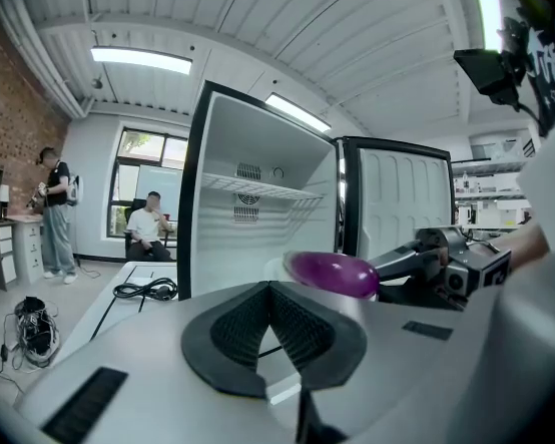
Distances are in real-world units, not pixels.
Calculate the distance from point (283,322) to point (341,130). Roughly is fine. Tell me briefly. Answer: 342 cm or so.
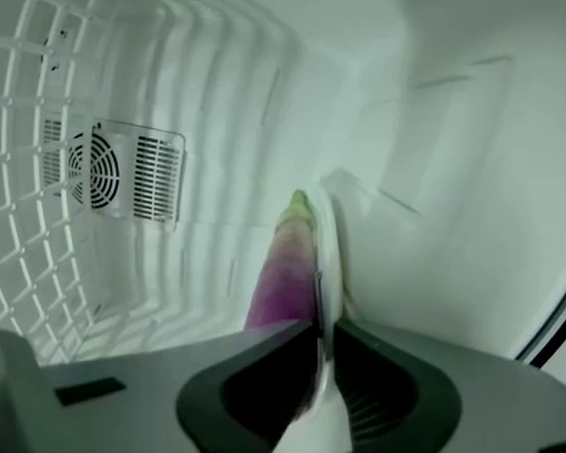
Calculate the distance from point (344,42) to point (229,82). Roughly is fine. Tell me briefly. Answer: 11 cm or so.
